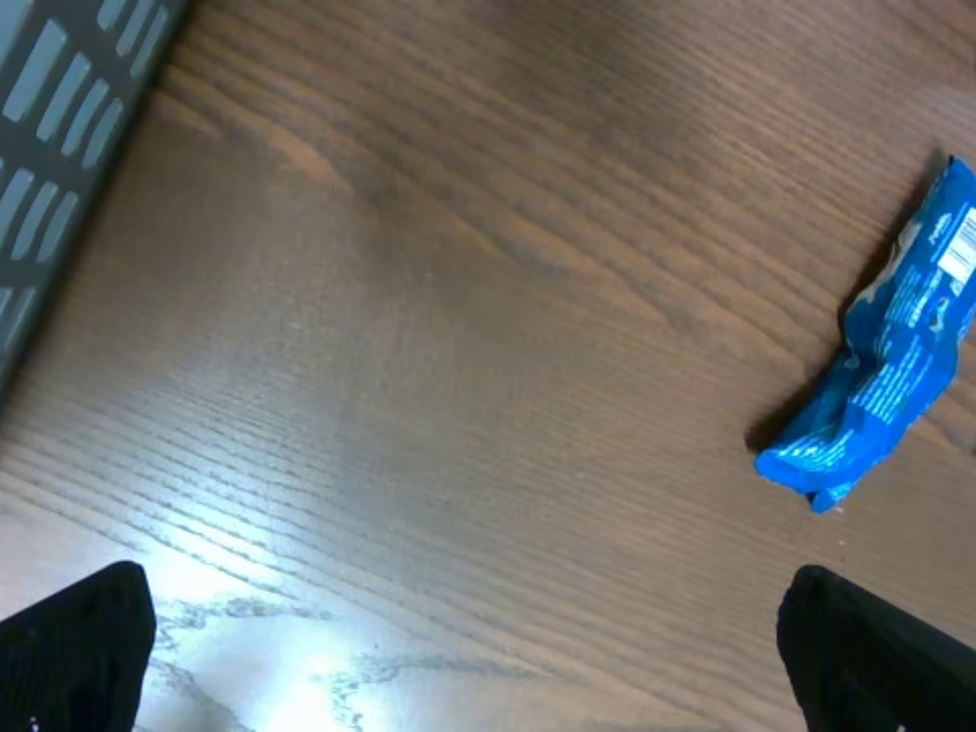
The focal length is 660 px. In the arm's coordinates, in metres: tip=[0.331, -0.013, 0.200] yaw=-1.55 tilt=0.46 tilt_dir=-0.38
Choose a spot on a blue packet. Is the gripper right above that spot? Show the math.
Blue packet: pixel (897, 334)
Spot straight below the gripper: (370, 427)
Error right in the picture ~ 0.236 m
Error up in the picture ~ 0.044 m
Picture right, in the arm's axes = (cos(yaw), sin(yaw)) = (cos(-1.55), sin(-1.55)) = (0.021, -1.000)
Picture up, in the arm's axes = (-sin(yaw), cos(yaw)) = (1.000, 0.021)
Move = error right * picture right + error up * picture up = 0.236 * (0.021, -1.000) + 0.044 * (1.000, 0.021) = (0.049, -0.235) m
New position = tip + move = (0.331, -0.013) + (0.049, -0.235) = (0.380, -0.248) m
Length of the move = sqrt(0.049**2 + (-0.235)**2) = 0.240 m
Lined up (within 0.02 m)? 0.240 >= 0.02, so no
